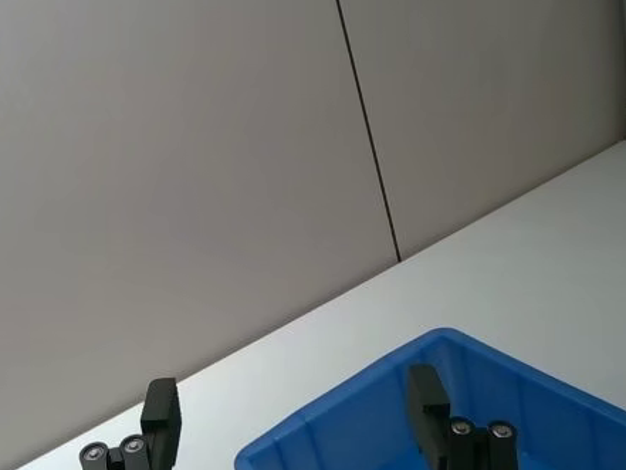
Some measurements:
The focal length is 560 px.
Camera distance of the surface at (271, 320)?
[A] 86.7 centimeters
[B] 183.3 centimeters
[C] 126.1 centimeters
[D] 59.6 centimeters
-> [D] 59.6 centimeters
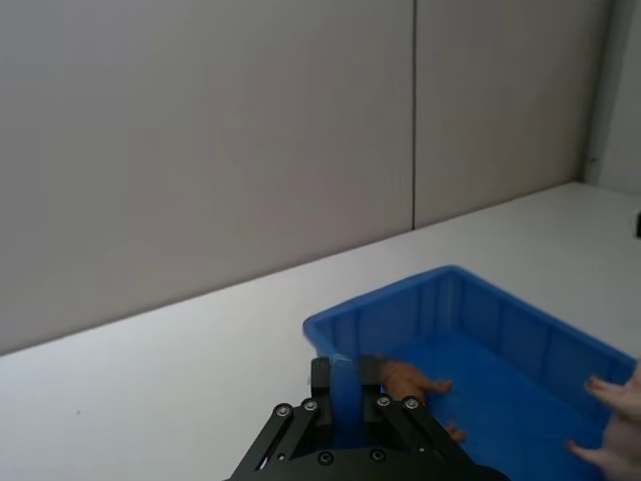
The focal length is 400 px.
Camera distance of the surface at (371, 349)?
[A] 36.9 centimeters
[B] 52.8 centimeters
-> [A] 36.9 centimeters
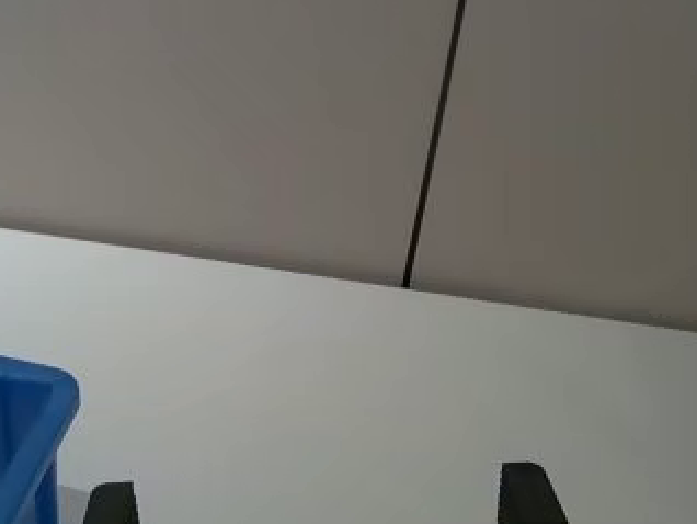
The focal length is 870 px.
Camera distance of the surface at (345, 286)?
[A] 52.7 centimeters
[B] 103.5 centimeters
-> [A] 52.7 centimeters
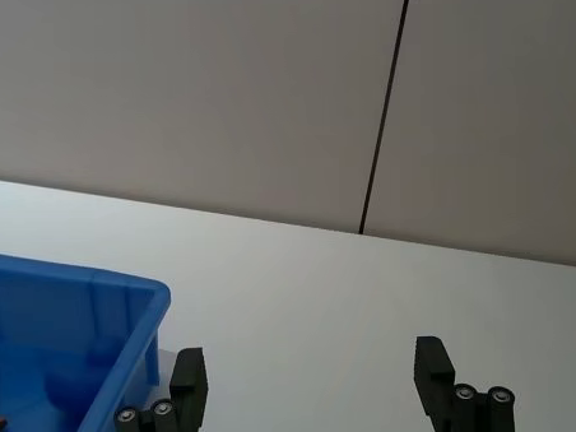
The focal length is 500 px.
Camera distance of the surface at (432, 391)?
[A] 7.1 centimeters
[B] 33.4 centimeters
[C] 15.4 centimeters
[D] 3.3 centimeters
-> [C] 15.4 centimeters
